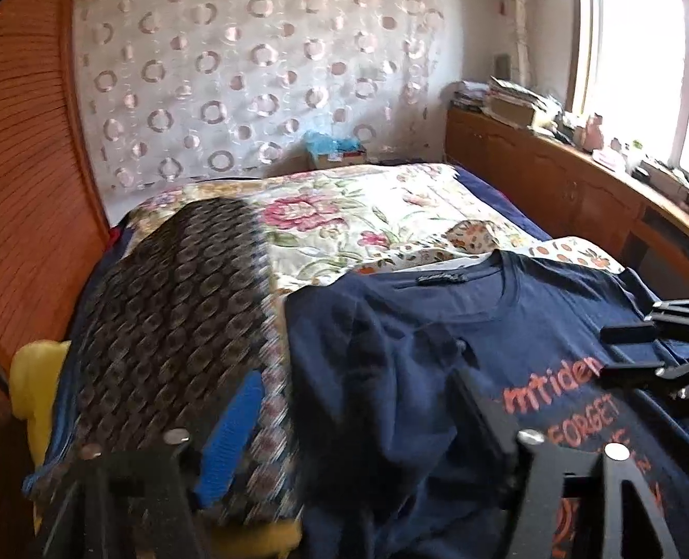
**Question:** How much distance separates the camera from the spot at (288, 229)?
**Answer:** 929mm.

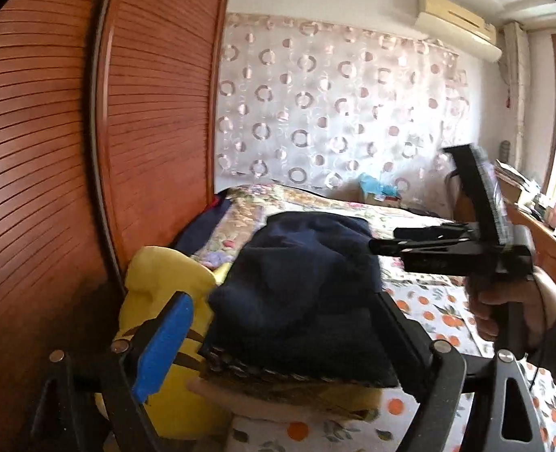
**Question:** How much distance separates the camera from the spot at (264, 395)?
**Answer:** 140mm.

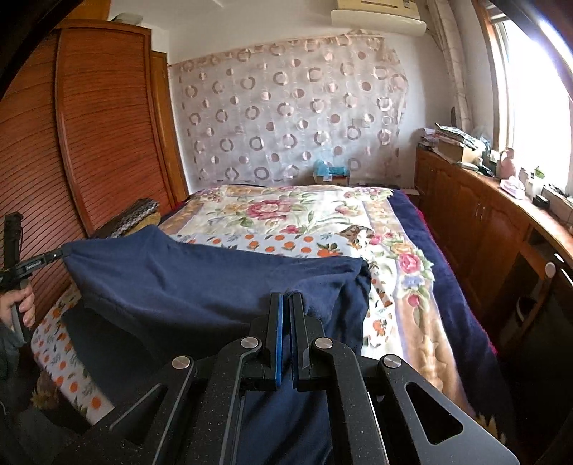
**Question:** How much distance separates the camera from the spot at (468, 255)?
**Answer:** 1104mm.

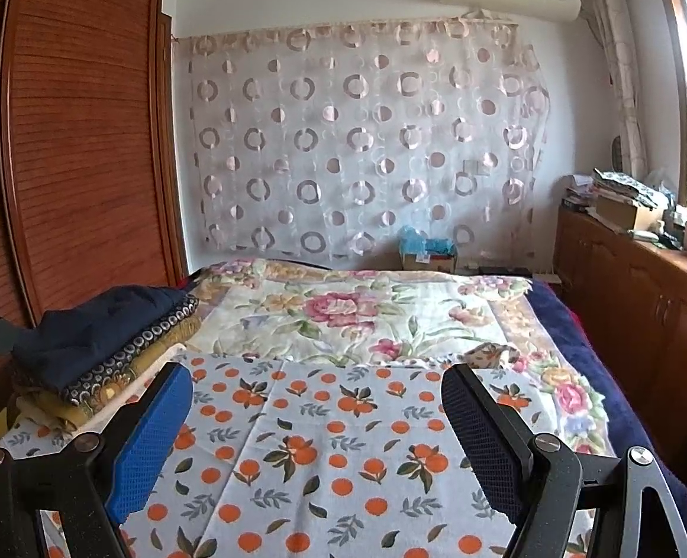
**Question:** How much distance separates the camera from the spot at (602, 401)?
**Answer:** 669mm.

